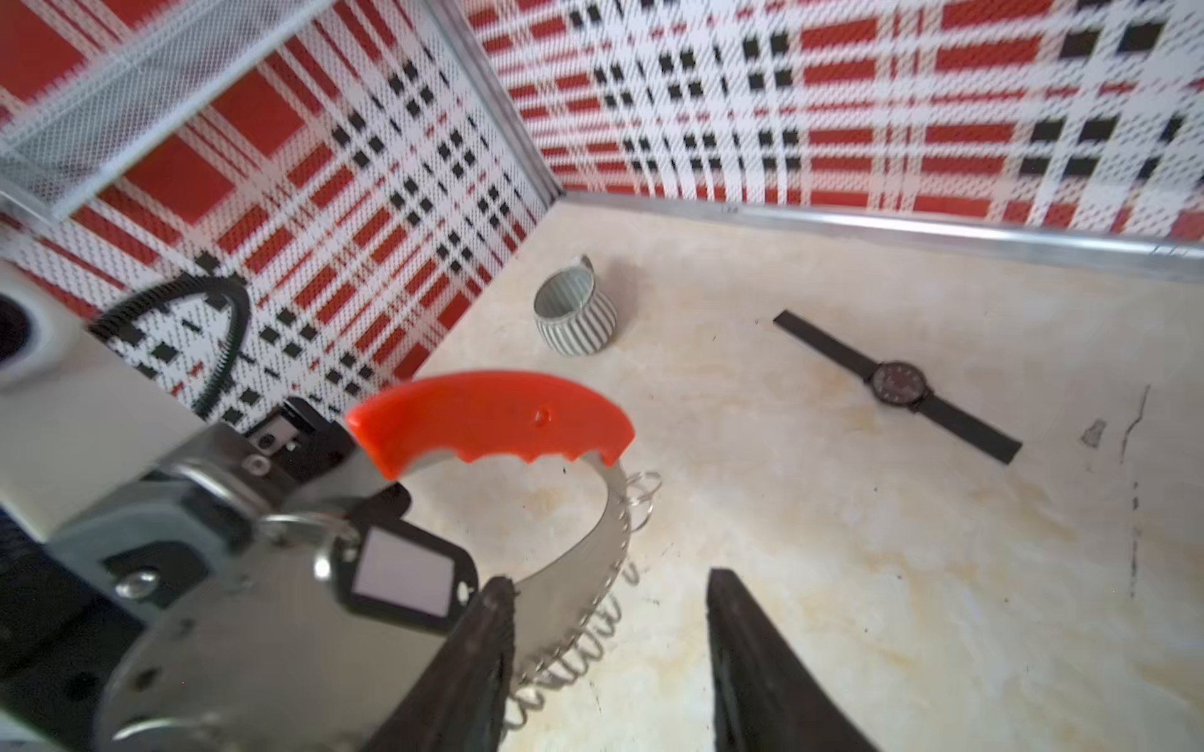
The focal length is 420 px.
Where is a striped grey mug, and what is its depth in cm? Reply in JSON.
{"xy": [574, 322], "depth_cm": 48.8}
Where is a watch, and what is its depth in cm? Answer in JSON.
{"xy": [897, 380], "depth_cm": 36.6}
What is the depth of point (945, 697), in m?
0.261
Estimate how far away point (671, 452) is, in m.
0.425
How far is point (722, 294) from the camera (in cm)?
50.5
